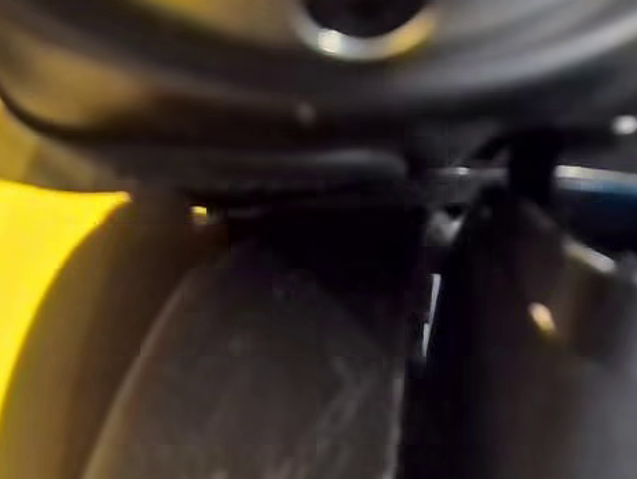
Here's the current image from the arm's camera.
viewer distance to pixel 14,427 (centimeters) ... 7
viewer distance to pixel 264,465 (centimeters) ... 5
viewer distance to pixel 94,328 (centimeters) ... 8
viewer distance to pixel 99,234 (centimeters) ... 8
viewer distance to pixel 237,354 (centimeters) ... 6
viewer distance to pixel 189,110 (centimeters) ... 5
